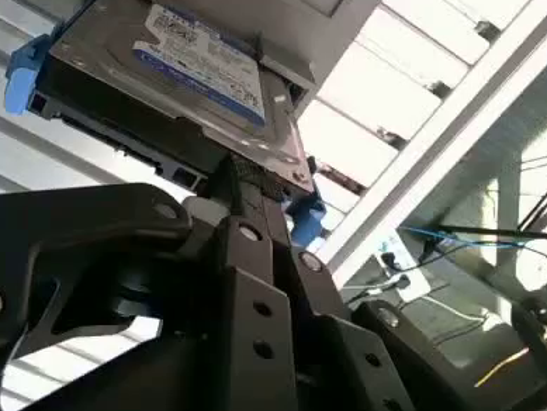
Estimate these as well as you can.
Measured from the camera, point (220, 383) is 7.3 centimeters away.
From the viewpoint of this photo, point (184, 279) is 10.8 centimeters away.
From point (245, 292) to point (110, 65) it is 12.3 centimeters.
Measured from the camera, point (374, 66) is 34.3 centimeters away.
